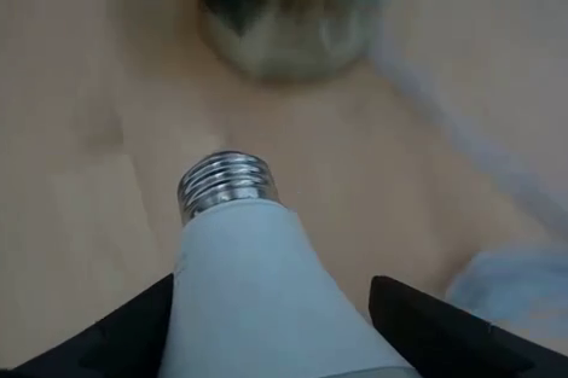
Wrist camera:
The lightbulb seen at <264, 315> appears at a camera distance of 2.6 in.
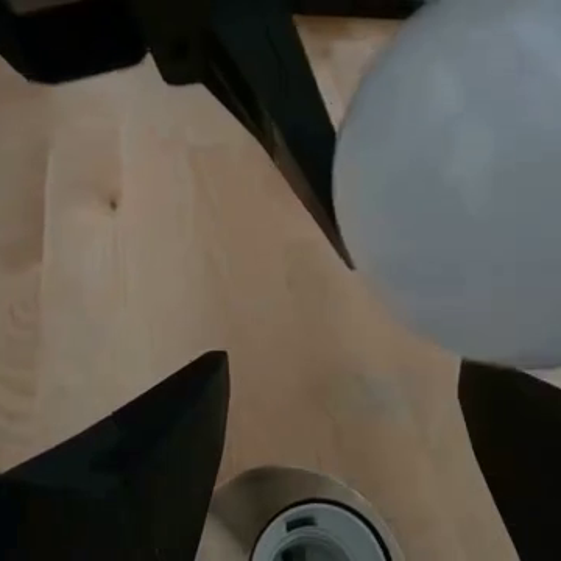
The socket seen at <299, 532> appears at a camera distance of 5.6 in.
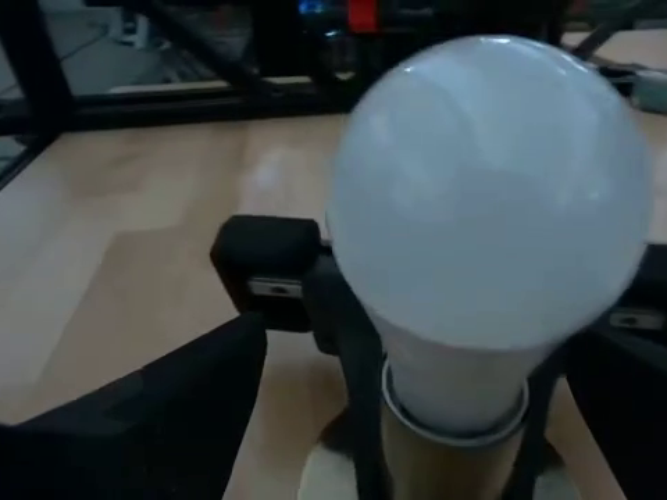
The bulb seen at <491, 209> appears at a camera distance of 2.7 in.
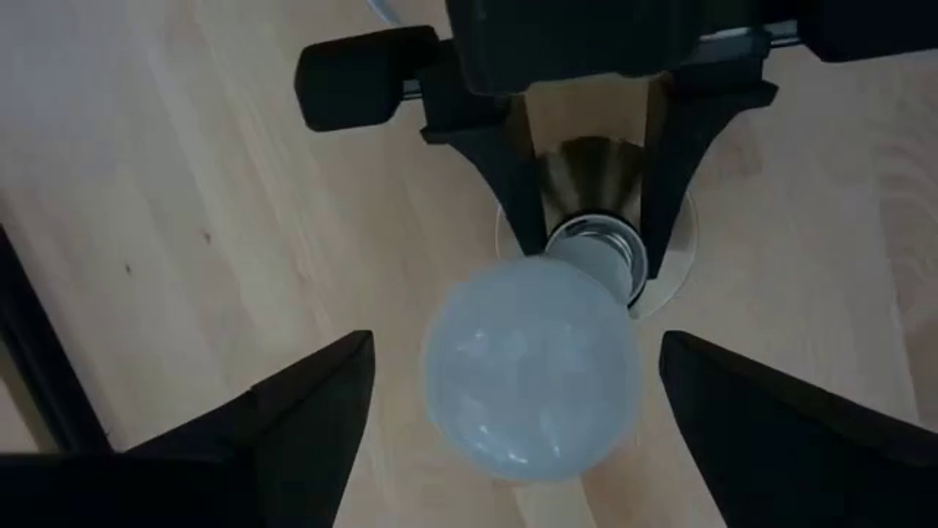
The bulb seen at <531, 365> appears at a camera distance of 4.4 in.
